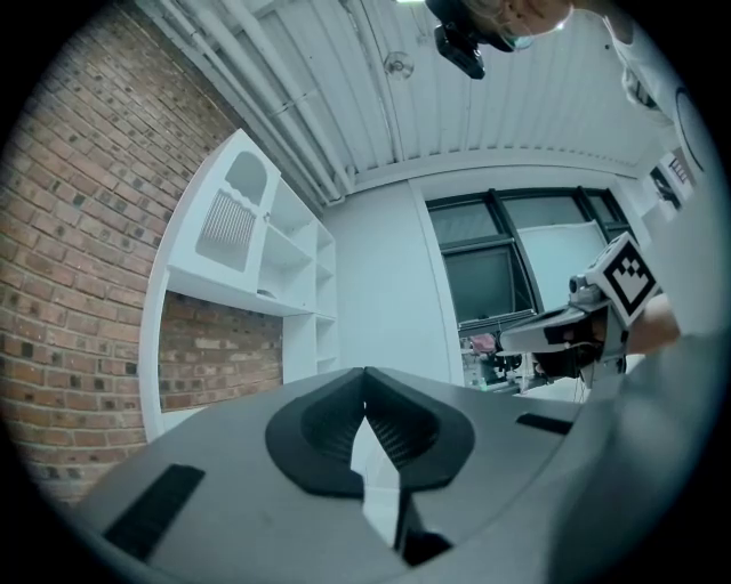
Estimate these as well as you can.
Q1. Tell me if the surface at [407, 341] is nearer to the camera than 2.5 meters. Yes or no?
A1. Yes

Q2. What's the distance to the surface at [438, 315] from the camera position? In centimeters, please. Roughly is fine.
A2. That's 126 centimeters.

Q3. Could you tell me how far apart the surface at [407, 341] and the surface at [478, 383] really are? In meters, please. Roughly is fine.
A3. Estimated: 0.96 meters.

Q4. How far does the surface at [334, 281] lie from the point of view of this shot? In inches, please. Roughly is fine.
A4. It's roughly 49 inches from the lens.

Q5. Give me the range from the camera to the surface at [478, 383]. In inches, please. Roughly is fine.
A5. Maybe 55 inches.

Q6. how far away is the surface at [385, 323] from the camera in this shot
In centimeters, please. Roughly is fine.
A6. About 134 centimeters from the camera.

